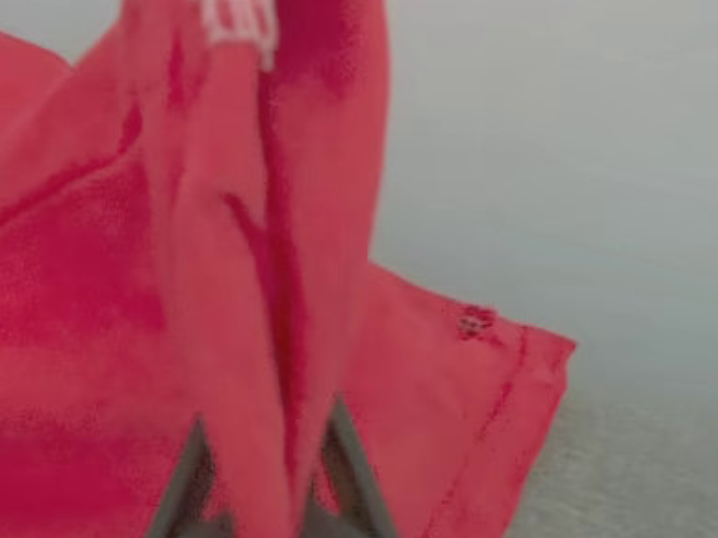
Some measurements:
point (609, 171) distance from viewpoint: 37.8 centimetres.
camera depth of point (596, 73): 34.7 centimetres.
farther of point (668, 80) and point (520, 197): Point (520, 197).
